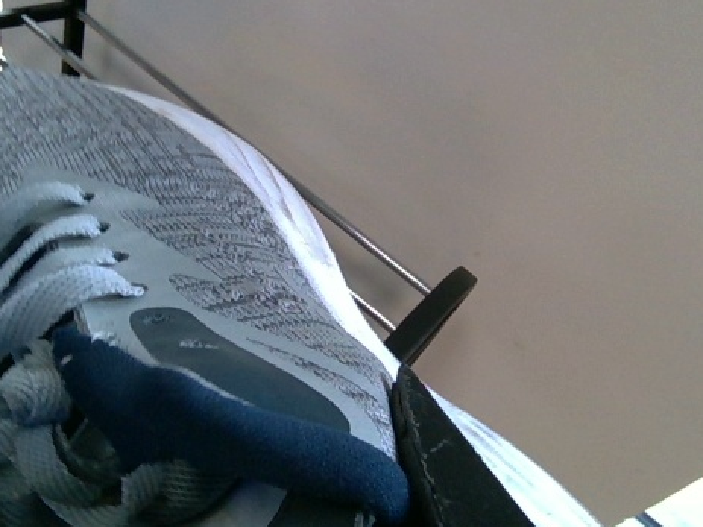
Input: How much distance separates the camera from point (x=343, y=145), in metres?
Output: 0.497 metres.
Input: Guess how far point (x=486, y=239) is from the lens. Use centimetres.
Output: 46.5 centimetres.
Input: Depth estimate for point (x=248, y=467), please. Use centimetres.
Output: 7.0 centimetres.
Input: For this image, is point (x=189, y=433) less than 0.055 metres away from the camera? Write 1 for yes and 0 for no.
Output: 0
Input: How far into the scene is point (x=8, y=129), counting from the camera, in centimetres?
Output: 15.1 centimetres.
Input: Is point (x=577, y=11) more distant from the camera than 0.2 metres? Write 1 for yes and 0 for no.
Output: 1
